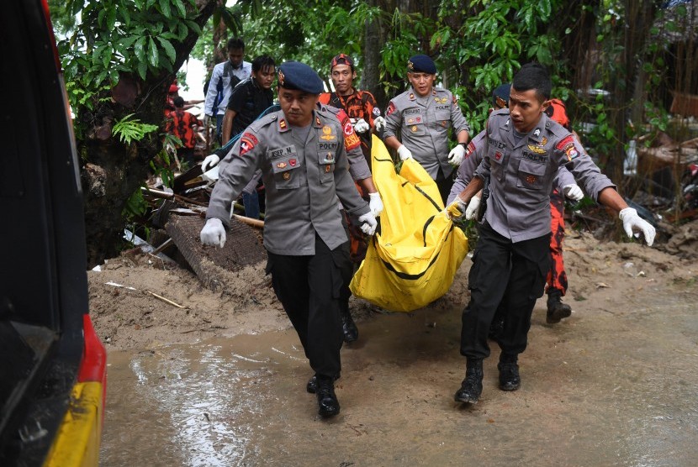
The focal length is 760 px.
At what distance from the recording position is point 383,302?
445 cm

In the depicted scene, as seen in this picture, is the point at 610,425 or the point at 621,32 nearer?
the point at 610,425

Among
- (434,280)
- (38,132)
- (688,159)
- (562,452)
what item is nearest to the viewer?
(38,132)

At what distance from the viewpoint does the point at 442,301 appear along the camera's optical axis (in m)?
5.84

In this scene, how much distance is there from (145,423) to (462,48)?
510cm

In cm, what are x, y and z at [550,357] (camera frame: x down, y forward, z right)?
(79, 480, 128)

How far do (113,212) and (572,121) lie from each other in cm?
475

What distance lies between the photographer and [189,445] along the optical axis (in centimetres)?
364

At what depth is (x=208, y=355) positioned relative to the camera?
4.86 meters

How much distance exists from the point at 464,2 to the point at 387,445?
554 cm

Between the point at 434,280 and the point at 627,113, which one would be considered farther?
the point at 627,113

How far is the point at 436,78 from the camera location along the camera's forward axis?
8.00 metres

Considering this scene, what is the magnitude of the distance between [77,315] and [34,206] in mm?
365

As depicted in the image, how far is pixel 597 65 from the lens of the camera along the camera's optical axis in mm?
7902

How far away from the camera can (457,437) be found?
3.68 meters

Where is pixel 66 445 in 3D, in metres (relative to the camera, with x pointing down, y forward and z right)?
(0.54, 1.92, -0.72)

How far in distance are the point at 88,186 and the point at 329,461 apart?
3480mm

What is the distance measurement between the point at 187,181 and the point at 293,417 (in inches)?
183

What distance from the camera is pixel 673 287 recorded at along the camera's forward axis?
6.31m

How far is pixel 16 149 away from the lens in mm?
2287

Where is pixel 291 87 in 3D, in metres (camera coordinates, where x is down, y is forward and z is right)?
(-0.72, 3.74, -0.29)

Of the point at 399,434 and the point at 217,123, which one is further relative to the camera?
the point at 217,123

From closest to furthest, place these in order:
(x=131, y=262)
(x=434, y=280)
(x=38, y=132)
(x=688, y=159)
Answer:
(x=38, y=132), (x=434, y=280), (x=131, y=262), (x=688, y=159)
